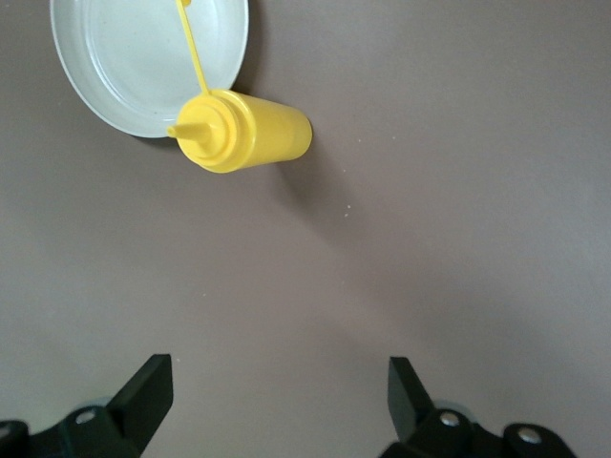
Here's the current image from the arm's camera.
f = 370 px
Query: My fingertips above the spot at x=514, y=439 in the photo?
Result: yes
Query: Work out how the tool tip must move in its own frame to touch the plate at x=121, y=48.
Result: 0.167 metres to the left, 0.213 metres up, 0.218 metres forward
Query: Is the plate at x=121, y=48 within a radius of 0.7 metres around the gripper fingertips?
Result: yes
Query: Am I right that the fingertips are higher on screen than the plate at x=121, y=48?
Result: no
